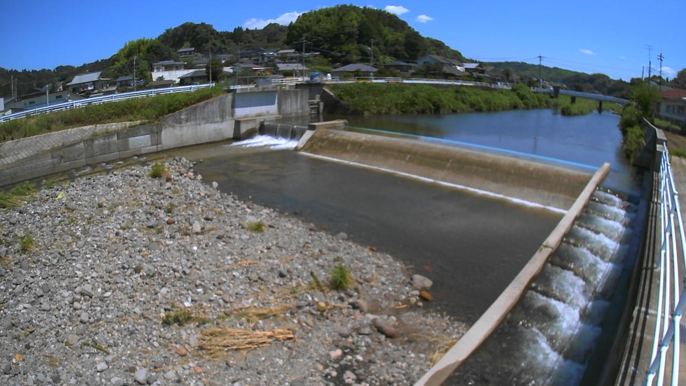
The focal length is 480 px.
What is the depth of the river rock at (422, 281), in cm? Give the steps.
Endpoints: (411, 278), (432, 285)
Real size ~ 39.7 cm
Size in the image = sqrt((432 - 411)**2 + (285 - 278)**2) = 22 px
Distance = focal length * real size / size in the image = 480 * 39.7 / 22 = 866.2 cm
